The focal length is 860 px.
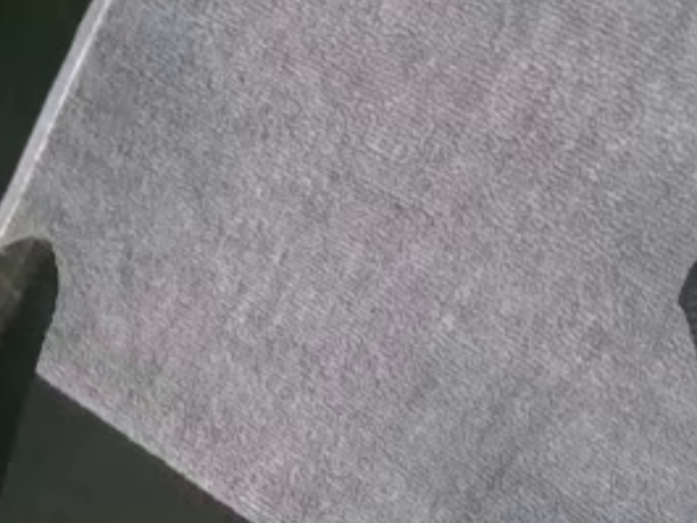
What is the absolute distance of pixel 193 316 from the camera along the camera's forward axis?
0.266 metres

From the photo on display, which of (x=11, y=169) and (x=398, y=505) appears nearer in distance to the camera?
(x=398, y=505)

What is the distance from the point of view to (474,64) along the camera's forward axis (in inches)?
9.13

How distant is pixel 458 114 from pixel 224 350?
100mm

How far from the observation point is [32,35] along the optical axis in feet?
0.915

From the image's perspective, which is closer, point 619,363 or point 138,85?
point 619,363

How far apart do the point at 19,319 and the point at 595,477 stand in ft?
0.583

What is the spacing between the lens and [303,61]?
24.6cm

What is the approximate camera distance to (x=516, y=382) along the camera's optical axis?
0.783 feet

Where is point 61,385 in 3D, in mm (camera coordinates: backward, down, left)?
(-284, 42, 98)

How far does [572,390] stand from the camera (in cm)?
23.5

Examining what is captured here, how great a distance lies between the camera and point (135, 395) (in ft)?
0.902

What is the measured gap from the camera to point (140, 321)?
0.891 feet

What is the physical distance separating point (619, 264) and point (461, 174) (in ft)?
0.156

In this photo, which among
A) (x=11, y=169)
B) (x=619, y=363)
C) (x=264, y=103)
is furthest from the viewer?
(x=11, y=169)

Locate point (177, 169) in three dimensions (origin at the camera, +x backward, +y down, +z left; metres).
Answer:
(-0.262, -0.028, 0.053)

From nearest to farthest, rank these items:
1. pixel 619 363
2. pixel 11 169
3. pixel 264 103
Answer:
pixel 619 363 < pixel 264 103 < pixel 11 169

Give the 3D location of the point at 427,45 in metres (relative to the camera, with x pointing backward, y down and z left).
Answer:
(-0.235, -0.058, -0.021)

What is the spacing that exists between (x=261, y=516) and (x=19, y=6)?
18.4 cm

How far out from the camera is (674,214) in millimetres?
222

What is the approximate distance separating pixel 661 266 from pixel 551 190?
0.112 feet

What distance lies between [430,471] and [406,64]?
116 millimetres
